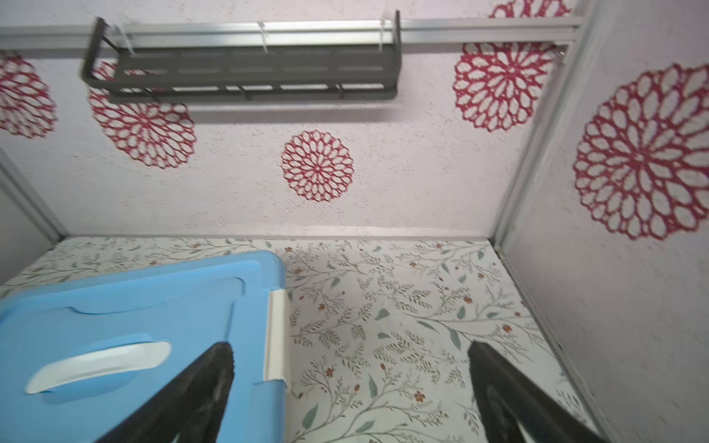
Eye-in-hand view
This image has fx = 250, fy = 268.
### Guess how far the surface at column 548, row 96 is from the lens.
46 cm.

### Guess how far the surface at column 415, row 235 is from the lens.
66 cm.

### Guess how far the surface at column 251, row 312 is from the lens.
27 cm.

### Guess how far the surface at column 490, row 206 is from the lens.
61 cm.

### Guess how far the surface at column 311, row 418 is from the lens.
35 cm.

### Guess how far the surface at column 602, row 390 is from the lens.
38 cm.

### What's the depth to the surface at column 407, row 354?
41 cm.

